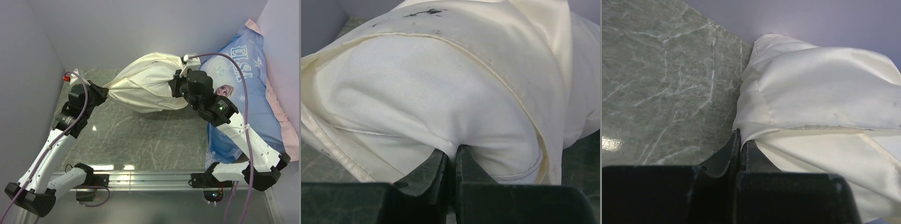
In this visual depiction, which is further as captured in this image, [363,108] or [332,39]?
[332,39]

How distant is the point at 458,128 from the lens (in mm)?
126

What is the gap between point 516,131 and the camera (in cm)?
13.5

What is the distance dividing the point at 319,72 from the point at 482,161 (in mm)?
152

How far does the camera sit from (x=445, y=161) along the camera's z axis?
10.3 cm

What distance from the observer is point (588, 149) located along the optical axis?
47.9cm

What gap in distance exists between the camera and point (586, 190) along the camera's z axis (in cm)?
44.5

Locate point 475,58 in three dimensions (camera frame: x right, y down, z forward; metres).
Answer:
(0.016, -0.035, 0.142)

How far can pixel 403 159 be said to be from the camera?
0.152m

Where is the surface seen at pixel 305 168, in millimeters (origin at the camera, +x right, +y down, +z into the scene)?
(-392, 153, 605)

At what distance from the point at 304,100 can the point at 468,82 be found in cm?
13.8

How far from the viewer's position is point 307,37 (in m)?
0.738

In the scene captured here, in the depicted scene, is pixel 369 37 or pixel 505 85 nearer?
pixel 505 85

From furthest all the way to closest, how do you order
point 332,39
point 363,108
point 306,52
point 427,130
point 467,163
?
point 332,39
point 306,52
point 363,108
point 427,130
point 467,163

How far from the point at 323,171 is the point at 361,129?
534 mm

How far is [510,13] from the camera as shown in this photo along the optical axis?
7.52 inches

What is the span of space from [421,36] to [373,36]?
4.2cm

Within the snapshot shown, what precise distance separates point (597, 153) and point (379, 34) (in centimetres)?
51.5

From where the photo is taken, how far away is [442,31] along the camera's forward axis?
155mm

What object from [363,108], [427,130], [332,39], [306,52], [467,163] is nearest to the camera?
[467,163]

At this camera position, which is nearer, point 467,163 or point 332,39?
point 467,163

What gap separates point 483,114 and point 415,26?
85 mm

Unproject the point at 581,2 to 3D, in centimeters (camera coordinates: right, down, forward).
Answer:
(30.1, -25.4, 48.7)
